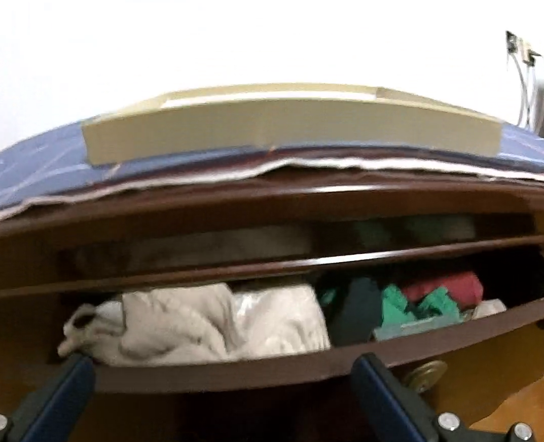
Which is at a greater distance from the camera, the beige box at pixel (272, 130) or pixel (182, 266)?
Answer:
The beige box at pixel (272, 130)
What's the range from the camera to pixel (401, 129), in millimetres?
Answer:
Roughly 183 millimetres
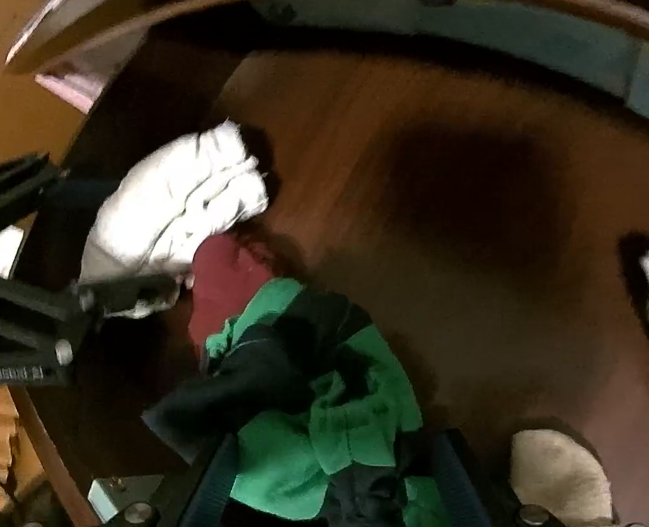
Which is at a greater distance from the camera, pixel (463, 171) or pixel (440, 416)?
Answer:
Pixel (463, 171)
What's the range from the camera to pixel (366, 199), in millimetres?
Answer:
Roughly 194 millimetres
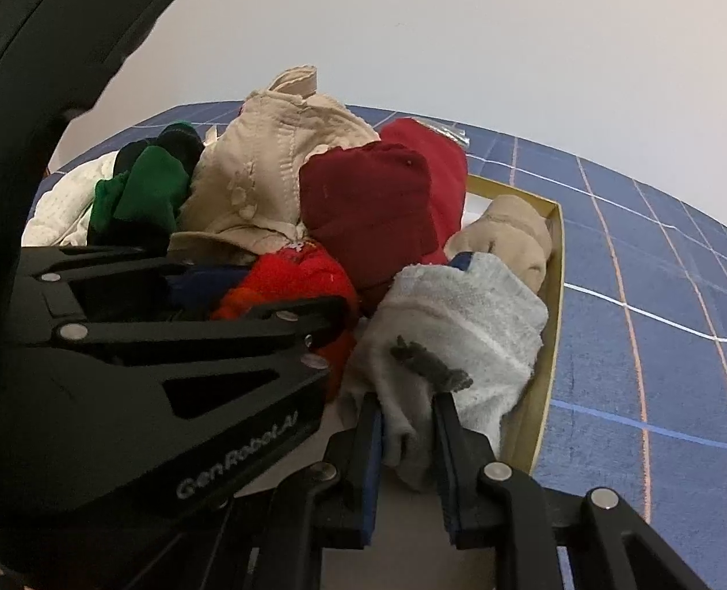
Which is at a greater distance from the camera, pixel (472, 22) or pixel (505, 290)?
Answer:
Pixel (472, 22)
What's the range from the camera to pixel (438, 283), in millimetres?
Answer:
Roughly 109 millimetres
